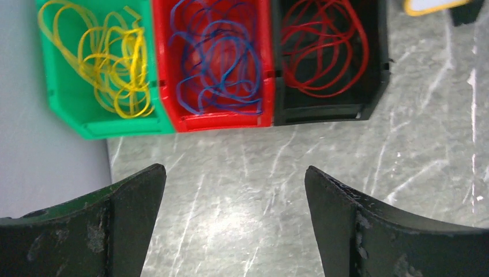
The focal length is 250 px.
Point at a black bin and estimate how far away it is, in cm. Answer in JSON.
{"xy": [301, 109], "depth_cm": 29.5}
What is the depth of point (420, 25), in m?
0.324
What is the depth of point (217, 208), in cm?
35.5
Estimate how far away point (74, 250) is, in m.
0.070
